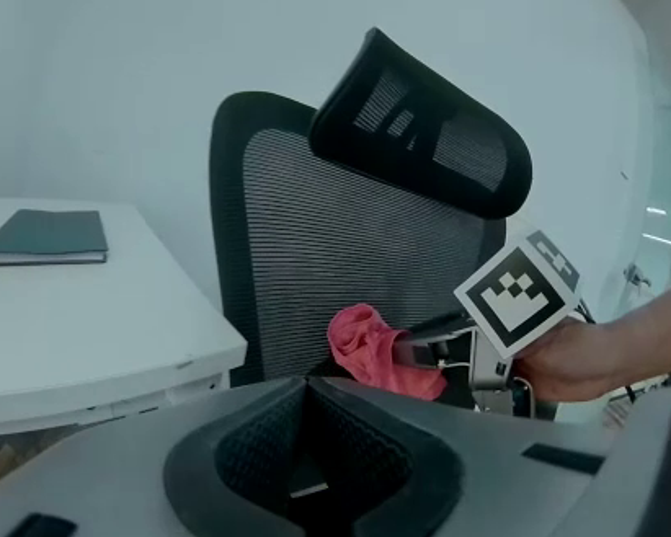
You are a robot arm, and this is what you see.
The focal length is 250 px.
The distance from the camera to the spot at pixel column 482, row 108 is 31.5cm.
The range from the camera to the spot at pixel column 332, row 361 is 28.3cm.
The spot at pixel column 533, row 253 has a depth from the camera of 14.9cm.
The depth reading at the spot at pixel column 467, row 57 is 53.4cm.
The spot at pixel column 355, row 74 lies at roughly 17.4cm from the camera.
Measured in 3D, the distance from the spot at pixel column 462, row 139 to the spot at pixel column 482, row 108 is 8.0cm.
